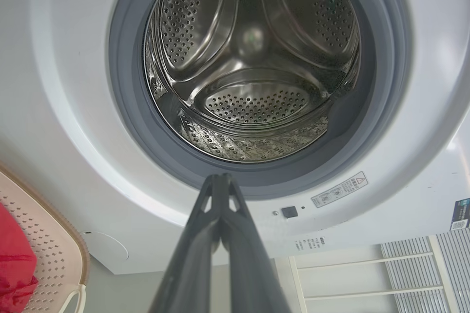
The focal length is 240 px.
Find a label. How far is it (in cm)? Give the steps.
Location: (356, 182)
Edge pixels: (315, 203), (365, 177)
Size in pixels = sqrt((365 - 315)**2 + (203 - 177)**2) = 56 px
Real size ~ 8.0 cm
Depth = focal length * real size / size in pixels = 240 * 8.0 / 56 = 34.3 cm
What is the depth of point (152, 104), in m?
0.399
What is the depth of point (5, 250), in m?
0.349
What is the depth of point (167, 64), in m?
0.667
